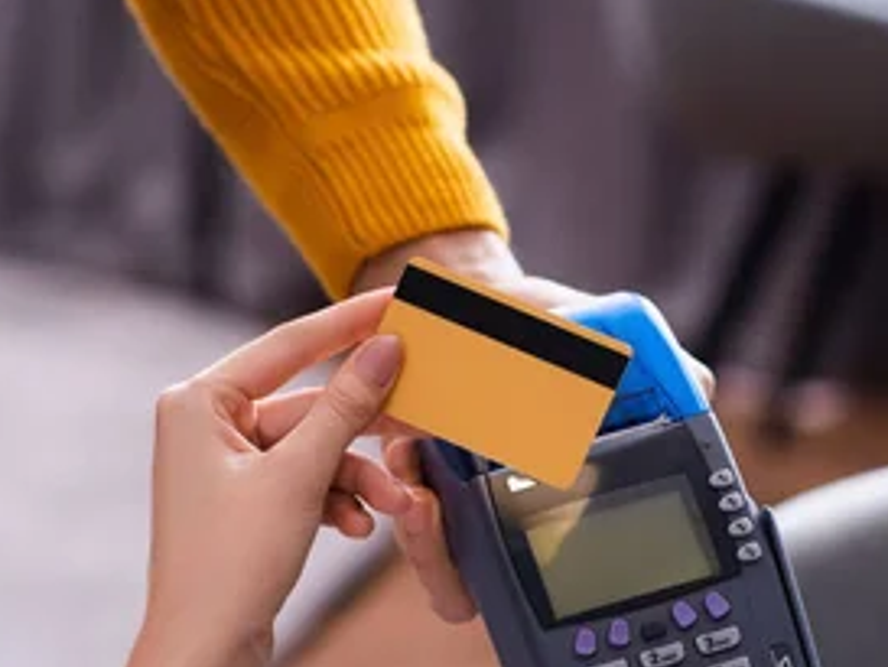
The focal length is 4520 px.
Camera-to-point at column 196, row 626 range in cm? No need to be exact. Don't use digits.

One hundred sixty-one centimetres.

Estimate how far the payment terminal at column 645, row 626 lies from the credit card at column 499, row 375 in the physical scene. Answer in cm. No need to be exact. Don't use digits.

Thirteen centimetres.

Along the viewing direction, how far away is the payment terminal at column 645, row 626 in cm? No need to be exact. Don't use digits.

One hundred sixty-four centimetres.

